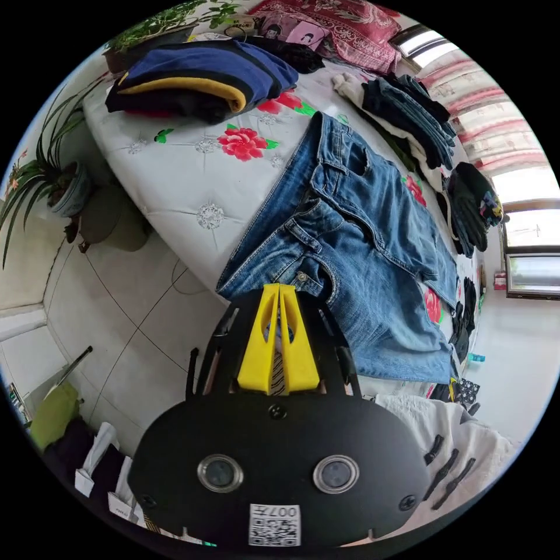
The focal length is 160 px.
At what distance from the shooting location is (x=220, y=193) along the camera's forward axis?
0.203 meters

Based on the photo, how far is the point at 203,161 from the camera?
7.51 inches

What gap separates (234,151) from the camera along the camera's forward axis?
0.681 ft

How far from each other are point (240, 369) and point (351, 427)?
0.166 feet

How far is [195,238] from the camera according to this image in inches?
7.79

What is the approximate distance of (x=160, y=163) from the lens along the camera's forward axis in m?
0.167

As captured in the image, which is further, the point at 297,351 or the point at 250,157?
the point at 250,157

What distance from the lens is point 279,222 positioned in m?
0.233

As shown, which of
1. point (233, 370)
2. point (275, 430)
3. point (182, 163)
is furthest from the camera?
point (182, 163)

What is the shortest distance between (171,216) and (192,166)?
8.5 centimetres

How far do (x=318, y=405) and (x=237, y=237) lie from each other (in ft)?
0.701

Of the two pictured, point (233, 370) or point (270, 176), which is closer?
point (233, 370)

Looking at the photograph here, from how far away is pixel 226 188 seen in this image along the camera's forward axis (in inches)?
8.10

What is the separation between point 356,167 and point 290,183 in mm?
178

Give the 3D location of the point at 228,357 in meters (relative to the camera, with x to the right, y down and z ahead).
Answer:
(-0.025, 0.033, 0.070)

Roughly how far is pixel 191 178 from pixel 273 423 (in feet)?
0.923

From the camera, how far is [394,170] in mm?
318

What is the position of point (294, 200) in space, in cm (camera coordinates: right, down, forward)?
(1.8, -13.5, 24.1)

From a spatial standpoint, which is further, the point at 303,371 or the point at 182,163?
the point at 182,163

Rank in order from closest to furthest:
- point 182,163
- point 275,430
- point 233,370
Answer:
point 275,430 < point 233,370 < point 182,163

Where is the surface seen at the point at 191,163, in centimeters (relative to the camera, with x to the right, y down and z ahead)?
(-14.1, -18.7, 18.4)

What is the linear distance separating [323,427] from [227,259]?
0.210m

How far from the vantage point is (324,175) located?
25.4cm
